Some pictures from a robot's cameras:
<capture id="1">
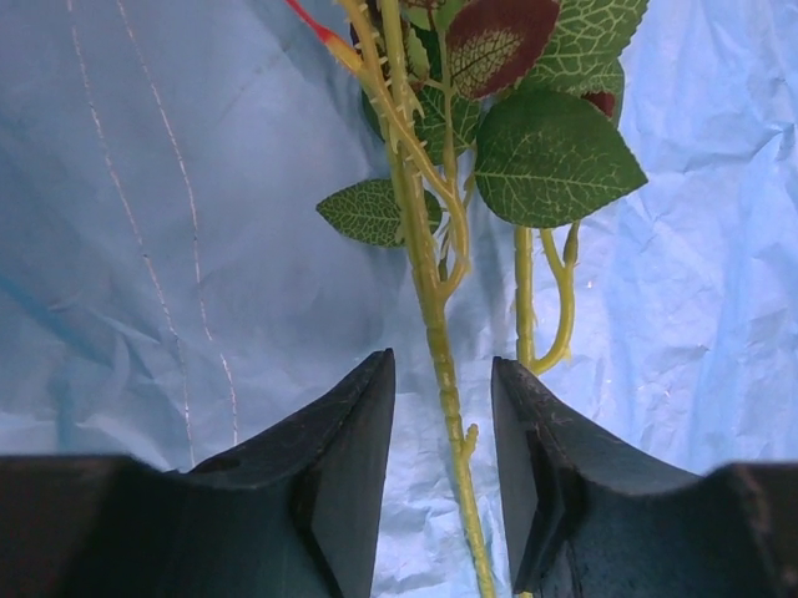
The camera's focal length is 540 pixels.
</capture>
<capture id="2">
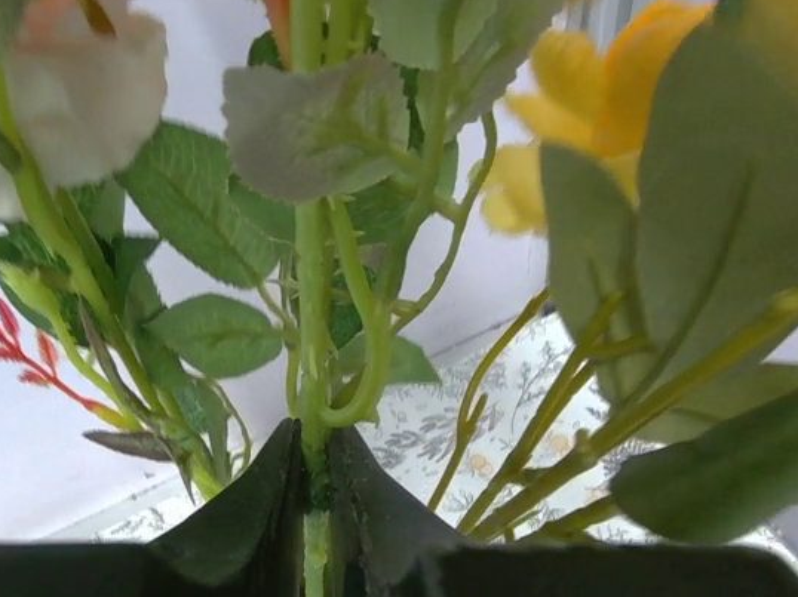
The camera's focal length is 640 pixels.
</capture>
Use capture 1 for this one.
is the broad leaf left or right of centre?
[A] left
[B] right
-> [B]
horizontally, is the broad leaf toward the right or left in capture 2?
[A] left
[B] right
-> [A]
